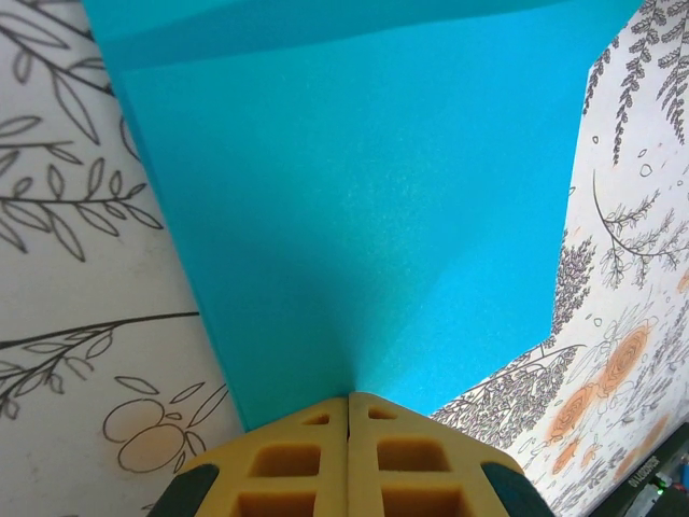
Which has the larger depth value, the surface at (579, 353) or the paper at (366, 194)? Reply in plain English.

Between the surface at (579, 353) and the paper at (366, 194), the greater distance from the camera belongs to the surface at (579, 353).

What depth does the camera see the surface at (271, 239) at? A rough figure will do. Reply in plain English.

Relative to the camera, the surface at (271, 239) sits at a depth of 7 cm.

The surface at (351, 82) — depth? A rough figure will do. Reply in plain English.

The estimated depth of the surface at (351, 82) from the camera is 6 cm.

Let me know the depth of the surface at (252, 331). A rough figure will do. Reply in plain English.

The distance from the camera to the surface at (252, 331) is 7 cm.

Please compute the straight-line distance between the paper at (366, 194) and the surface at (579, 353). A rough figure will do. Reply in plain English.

The segment joining the paper at (366, 194) and the surface at (579, 353) has a length of 14 cm.

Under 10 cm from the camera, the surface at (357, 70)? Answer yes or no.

yes

